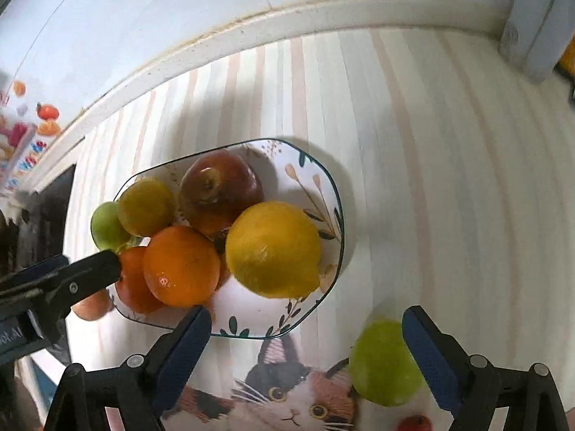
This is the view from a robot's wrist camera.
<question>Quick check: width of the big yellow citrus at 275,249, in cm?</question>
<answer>I'd put it at 6.0 centimetres.</answer>
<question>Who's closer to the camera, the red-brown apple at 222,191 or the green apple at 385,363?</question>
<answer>Closer: the green apple</answer>
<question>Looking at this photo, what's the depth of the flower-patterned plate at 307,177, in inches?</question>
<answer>The flower-patterned plate at 307,177 sits about 7.4 inches away.</answer>
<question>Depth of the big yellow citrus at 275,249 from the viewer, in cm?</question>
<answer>13.9 centimetres, roughly.</answer>
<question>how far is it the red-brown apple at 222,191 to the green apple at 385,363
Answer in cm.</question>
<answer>Roughly 15.2 centimetres.</answer>
